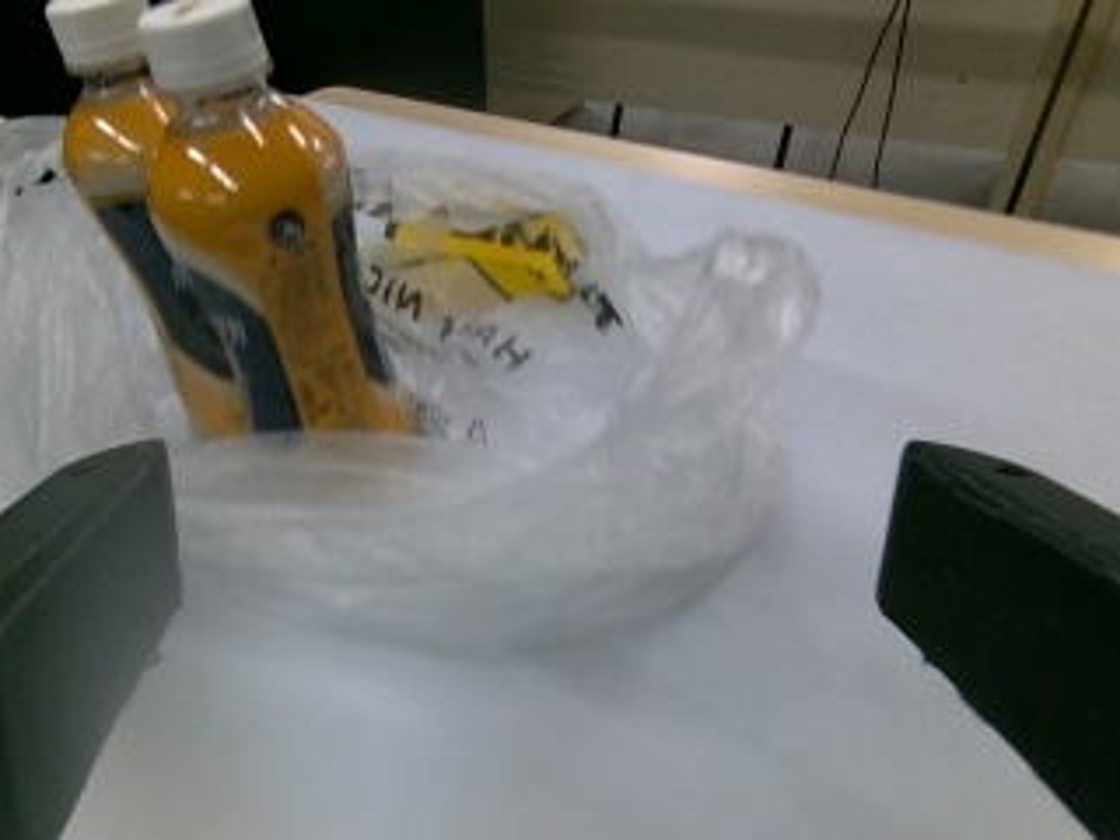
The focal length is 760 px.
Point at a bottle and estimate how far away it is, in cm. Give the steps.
Position in the image: (250, 176)
Edges: (167, 246), (350, 200)
Span in the image = sqrt((350 - 167)^2 + (246 - 200)^2) = 189 px
Real span: about 5.3 cm
Distance from the camera = focal length * real span / span in the image = 760 * 5.3 / 189 = 21.3 cm
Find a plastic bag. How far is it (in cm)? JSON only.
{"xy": [523, 533], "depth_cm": 24.1}
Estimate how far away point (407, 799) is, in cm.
19.8
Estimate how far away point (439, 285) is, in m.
0.33
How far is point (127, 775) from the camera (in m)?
0.21
